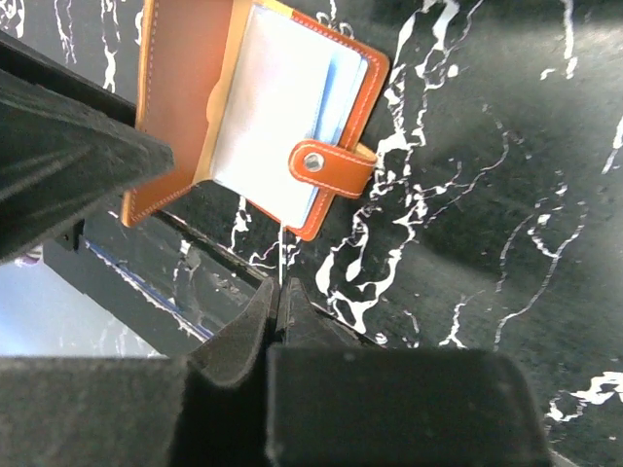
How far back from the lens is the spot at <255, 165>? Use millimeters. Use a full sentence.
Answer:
The camera is separated from the spot at <255, 165> by 224 millimeters.
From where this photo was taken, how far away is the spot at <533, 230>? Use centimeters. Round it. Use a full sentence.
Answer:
The spot at <533, 230> lies at roughly 18 centimeters from the camera.
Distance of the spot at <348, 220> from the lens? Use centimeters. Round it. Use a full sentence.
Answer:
From the lens, the spot at <348, 220> is about 23 centimeters away.
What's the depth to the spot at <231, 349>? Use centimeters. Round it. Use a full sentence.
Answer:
The spot at <231, 349> sits 8 centimeters from the camera.
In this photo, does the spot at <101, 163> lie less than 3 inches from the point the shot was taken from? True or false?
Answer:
False
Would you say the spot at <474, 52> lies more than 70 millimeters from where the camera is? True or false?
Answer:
True
